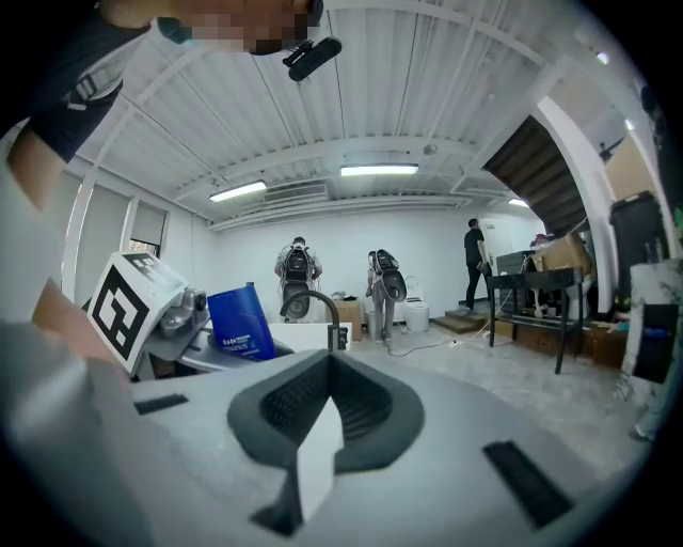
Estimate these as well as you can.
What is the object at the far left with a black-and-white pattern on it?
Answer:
A white cube with square markers
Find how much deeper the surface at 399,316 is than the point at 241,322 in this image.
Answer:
9.5 feet.
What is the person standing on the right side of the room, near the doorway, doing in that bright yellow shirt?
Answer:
The person standing there is wearing a black shirt, not a bright yellow one.
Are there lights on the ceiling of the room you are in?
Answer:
Yes, there are lit lights on the ceiling.
